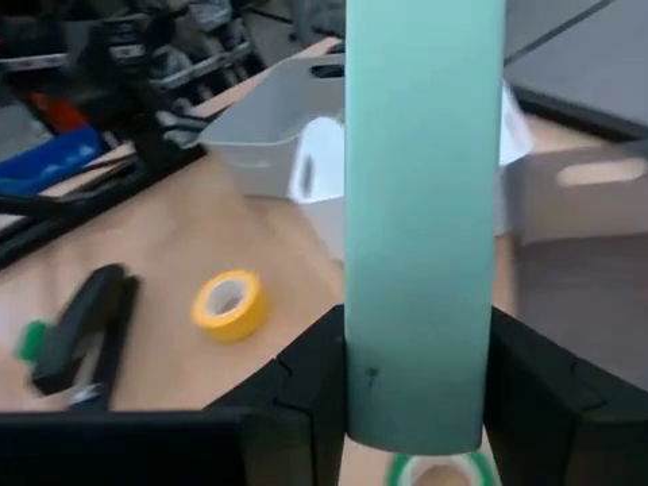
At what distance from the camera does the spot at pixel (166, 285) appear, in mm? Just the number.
473
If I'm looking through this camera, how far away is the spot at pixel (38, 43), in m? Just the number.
0.423
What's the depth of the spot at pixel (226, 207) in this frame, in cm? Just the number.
54.4
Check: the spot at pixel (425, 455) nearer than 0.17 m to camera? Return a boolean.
True
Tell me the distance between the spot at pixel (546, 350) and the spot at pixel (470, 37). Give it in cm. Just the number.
5.6
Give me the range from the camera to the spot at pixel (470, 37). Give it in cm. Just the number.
7.2
